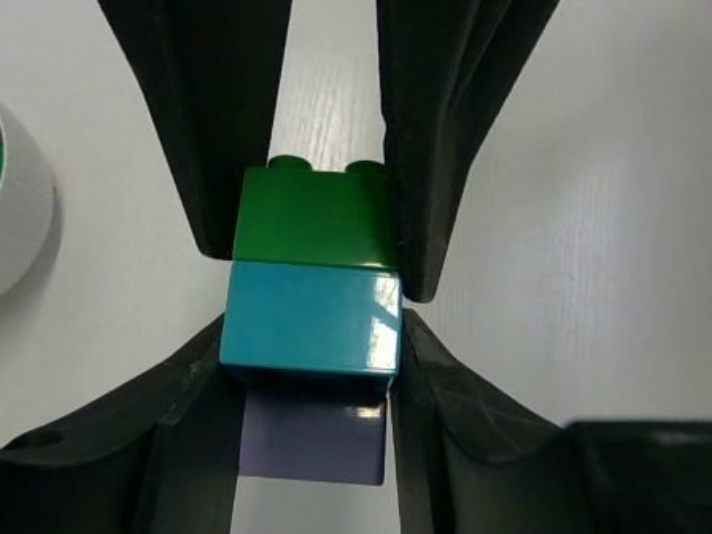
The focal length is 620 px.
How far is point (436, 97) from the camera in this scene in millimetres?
89

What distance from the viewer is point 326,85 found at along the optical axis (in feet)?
1.452

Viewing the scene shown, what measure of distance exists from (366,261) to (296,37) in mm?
377

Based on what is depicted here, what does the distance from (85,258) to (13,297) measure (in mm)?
51

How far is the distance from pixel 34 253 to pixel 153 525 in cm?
34.9

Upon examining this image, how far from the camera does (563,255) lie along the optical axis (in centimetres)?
43.2

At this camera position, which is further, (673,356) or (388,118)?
(673,356)

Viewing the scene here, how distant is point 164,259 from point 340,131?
0.492ft

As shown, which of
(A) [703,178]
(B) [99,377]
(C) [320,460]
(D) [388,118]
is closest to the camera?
(D) [388,118]

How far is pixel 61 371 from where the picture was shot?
0.386 m

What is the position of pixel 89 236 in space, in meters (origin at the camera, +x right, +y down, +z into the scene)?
(-0.176, -0.021, 0.405)

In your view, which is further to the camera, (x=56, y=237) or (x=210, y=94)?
(x=56, y=237)

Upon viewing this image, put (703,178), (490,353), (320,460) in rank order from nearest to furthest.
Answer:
1. (320,460)
2. (490,353)
3. (703,178)

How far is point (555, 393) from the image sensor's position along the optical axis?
16.17 inches

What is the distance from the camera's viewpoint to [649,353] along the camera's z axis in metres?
0.423

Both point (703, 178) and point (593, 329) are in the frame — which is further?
point (703, 178)

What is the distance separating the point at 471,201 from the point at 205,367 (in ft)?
1.151

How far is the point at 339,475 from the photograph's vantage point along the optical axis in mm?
132

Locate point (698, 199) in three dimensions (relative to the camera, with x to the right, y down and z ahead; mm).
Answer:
(247, -49, 450)

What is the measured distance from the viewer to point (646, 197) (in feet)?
1.466

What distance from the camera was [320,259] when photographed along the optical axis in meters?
0.113

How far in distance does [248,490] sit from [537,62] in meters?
0.362

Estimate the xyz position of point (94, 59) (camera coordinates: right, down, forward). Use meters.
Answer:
(-0.186, -0.147, 0.431)
